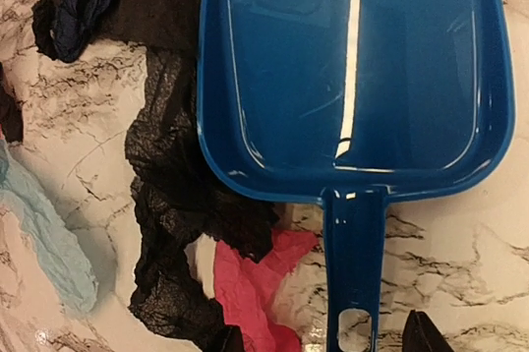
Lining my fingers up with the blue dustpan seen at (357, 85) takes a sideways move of 1.9 cm right.
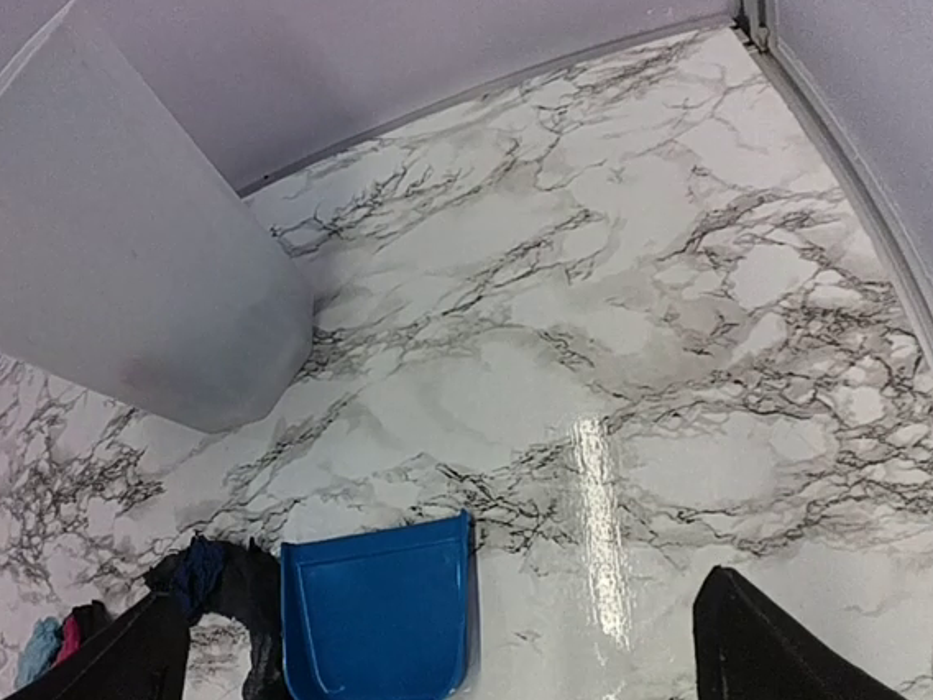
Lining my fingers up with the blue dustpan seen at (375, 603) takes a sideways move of 2.6 cm left.
